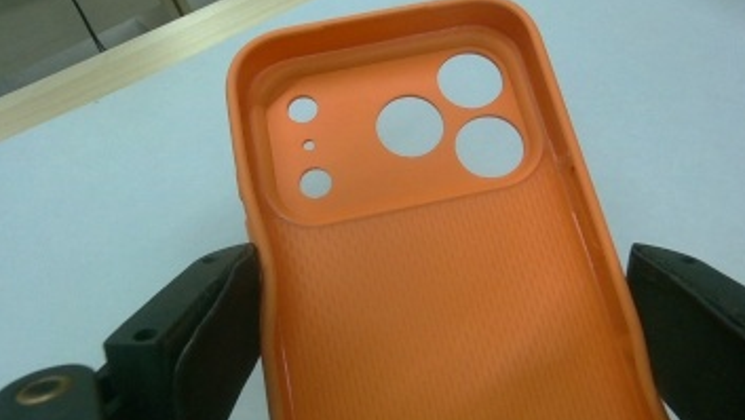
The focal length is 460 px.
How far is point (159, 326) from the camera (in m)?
0.063
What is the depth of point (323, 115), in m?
0.099
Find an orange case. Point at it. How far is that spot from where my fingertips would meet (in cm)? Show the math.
Where the fingertips would meet: at (439, 267), depth: about 11.2 cm
Orange case: at (456, 361), depth: about 8.5 cm
Forward = object depth - fingertip depth = 8.5 - 11.2 = -2.7 cm
Right of the fingertips: about 0.1 cm
Down from the fingertips: about 1.6 cm
Total distance = sqrt(forward^2 + right^2 + down^2) = sqrt((-2.7)^2 + 0.1^2 + 1.6^2) = 3.1 cm
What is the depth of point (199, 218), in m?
0.215
